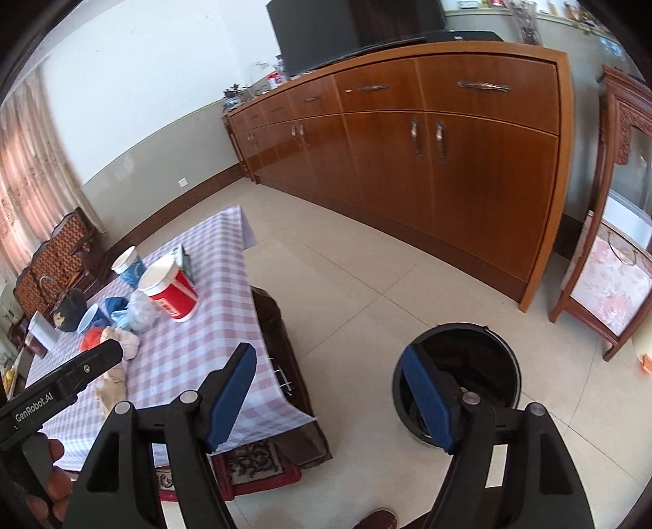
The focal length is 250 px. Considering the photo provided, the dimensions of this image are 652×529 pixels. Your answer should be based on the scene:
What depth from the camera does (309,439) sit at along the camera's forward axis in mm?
399

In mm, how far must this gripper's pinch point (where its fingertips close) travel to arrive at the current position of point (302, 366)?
645

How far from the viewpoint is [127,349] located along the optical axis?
277 mm

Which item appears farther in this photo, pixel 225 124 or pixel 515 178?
pixel 225 124

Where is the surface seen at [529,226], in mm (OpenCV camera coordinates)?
(529, -143, 494)

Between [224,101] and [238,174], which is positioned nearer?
[224,101]

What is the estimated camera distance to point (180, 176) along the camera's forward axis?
2146mm

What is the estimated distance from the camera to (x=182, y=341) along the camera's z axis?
286mm

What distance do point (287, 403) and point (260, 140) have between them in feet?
5.865

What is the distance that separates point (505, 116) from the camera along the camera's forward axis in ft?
1.228

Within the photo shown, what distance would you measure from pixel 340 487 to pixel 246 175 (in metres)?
2.800

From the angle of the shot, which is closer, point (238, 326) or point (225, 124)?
point (238, 326)

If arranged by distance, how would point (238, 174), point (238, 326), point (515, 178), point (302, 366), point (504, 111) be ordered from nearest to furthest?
point (238, 326), point (504, 111), point (515, 178), point (302, 366), point (238, 174)

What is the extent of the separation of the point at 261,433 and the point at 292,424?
1.60 inches

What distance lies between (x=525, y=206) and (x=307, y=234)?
3.295ft

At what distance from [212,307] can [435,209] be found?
28.97 inches

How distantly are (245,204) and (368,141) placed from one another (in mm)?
1338

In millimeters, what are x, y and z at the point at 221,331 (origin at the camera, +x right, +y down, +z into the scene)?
(-130, 63, 281)

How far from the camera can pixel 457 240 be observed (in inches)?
29.82

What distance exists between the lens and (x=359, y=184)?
1021 millimetres

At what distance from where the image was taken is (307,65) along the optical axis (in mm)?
1055

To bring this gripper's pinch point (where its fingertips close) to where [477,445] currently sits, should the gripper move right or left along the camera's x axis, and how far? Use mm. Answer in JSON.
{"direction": "right", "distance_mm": 42}

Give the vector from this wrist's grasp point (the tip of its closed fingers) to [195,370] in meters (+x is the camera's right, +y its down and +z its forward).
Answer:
(-0.154, 0.067, 0.116)

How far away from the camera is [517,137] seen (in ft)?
1.253

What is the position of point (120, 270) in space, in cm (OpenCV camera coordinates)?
(-41.4, -2.0, 37.0)

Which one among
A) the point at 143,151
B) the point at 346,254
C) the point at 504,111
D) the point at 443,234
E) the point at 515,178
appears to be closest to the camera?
the point at 504,111

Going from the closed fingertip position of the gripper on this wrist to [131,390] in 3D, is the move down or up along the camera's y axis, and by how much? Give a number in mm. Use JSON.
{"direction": "down", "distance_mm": 116}
